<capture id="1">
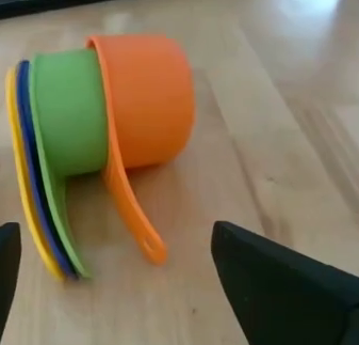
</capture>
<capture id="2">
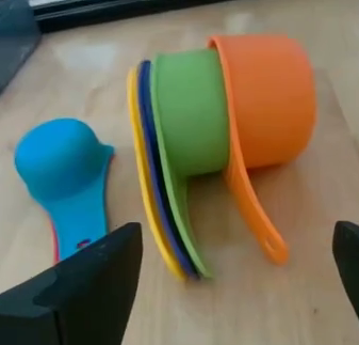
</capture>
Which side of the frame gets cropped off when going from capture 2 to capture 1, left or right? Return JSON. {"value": "left"}
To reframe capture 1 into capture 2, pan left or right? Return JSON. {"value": "left"}
